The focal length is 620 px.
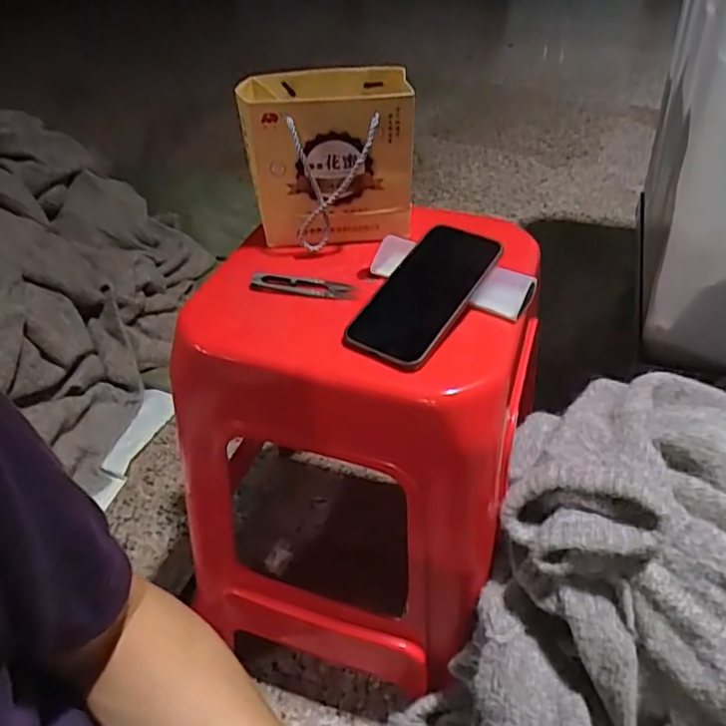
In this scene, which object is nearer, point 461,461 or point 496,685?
point 461,461

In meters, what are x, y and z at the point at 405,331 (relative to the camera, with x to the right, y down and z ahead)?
(0.034, -0.026, 0.506)

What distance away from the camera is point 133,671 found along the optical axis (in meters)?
0.355

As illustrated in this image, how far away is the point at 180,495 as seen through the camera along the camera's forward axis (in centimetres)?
98.1

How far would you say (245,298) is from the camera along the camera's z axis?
569 mm

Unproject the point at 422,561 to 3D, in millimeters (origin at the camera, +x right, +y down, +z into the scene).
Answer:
(56, 187, 586)

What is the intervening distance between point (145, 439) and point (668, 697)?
85.7cm

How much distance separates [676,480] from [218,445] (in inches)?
16.51

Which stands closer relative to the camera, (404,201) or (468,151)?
(404,201)

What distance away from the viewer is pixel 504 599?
58.1cm

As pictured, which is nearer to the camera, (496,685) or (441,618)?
(496,685)

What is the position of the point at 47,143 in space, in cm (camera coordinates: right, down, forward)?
(-64.2, -44.7, 126.4)

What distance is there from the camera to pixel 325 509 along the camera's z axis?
968 millimetres

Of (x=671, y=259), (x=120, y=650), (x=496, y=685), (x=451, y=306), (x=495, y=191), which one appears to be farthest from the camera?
(x=495, y=191)

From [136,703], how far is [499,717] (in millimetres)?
359

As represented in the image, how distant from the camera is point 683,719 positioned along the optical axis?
19.89 inches

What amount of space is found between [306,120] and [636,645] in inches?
20.76

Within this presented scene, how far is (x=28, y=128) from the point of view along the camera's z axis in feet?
4.089

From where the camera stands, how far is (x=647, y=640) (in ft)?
1.673

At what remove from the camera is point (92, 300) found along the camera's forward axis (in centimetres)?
113.2

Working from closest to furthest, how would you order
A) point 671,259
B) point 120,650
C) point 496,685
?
point 120,650
point 496,685
point 671,259

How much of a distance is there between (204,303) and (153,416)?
1.993ft

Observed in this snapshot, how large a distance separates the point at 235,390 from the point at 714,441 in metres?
0.427
